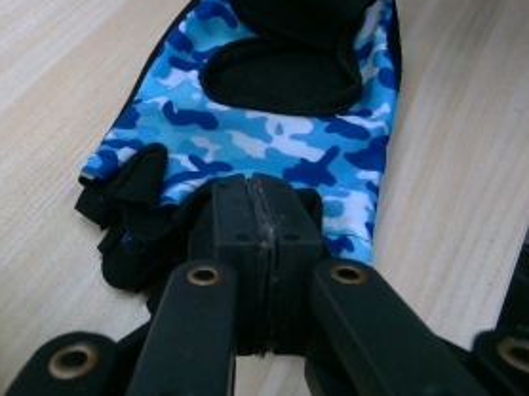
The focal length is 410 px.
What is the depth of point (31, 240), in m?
0.140
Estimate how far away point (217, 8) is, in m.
0.143
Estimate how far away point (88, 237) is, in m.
0.139
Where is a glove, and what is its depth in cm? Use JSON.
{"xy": [263, 98], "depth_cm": 14.2}
